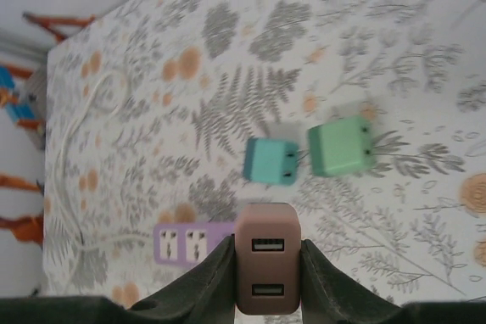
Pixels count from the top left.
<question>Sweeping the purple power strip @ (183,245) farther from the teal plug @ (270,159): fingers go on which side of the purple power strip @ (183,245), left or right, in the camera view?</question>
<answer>Right</answer>
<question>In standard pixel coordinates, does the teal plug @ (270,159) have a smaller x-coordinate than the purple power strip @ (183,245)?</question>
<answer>No</answer>
